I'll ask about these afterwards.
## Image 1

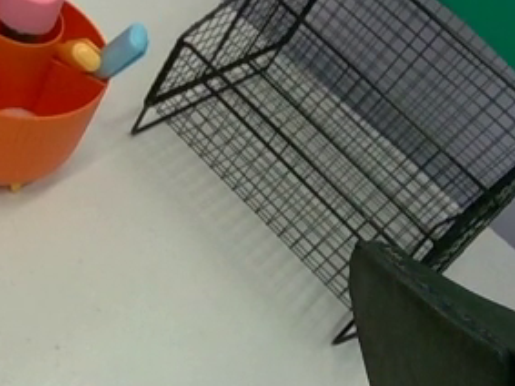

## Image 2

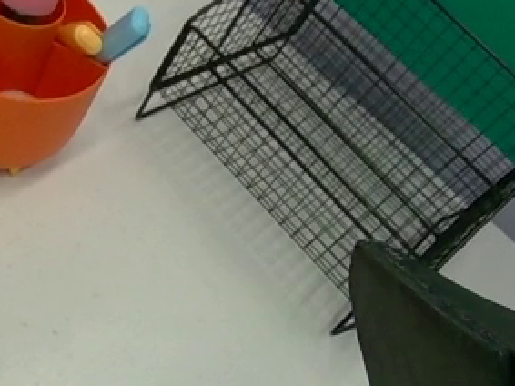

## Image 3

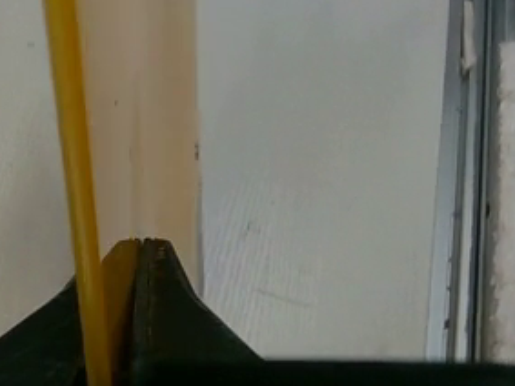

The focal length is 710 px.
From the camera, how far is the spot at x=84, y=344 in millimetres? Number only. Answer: 88
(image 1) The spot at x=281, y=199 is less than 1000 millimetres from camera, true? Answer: yep
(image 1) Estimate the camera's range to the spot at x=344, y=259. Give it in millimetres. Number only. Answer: 650
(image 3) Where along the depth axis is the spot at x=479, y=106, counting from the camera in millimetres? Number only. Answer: 505
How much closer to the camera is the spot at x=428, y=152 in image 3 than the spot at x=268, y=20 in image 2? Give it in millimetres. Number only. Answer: 263
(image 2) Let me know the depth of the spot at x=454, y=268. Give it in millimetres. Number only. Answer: 714
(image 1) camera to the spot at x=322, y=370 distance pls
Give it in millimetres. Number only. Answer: 560
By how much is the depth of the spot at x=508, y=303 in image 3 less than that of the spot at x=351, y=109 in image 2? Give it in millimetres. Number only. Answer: 335
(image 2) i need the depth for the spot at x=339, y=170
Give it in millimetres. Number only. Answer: 711
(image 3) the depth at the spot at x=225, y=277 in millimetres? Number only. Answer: 402
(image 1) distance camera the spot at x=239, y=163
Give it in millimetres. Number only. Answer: 662
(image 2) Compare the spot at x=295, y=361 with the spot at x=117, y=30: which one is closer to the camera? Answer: spot at x=117, y=30
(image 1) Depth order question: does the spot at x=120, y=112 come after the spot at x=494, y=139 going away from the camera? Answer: nope
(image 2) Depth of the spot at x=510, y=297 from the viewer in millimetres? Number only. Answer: 730
